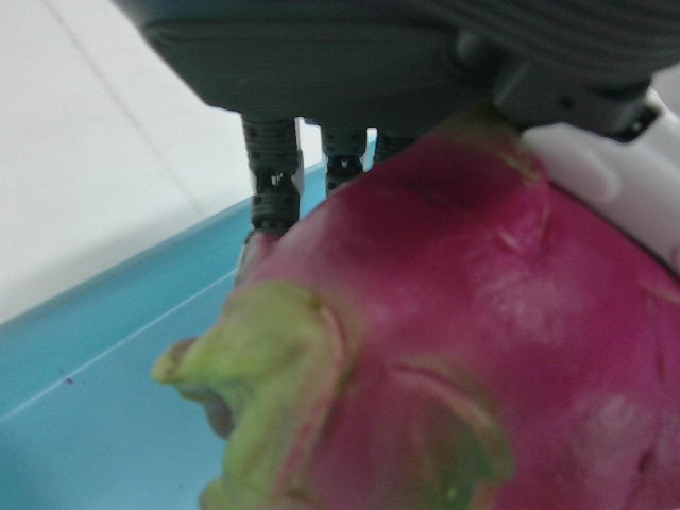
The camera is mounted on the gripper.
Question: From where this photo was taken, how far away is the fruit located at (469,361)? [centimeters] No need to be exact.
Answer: Approximately 8 cm

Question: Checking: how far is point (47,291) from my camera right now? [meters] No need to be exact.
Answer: Approximately 0.26 m

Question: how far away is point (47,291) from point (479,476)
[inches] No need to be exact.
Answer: Approximately 10 in

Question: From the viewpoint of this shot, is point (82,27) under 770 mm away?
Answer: Yep

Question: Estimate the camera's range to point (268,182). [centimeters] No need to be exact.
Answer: Approximately 14 cm

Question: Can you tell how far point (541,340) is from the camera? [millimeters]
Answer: Approximately 75 mm

